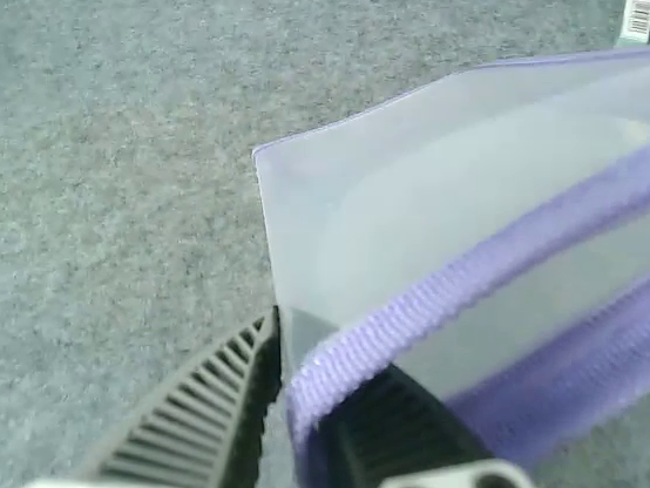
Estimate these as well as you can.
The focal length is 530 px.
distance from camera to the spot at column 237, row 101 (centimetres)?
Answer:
34.3cm
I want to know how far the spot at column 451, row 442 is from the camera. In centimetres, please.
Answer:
8.6cm
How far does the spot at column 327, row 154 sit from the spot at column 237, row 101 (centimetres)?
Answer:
9.5cm
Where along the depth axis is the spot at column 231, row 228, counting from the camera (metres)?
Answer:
0.300m
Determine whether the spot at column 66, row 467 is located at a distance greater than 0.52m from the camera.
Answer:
Nope
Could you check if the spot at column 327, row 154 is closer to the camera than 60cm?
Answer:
Yep
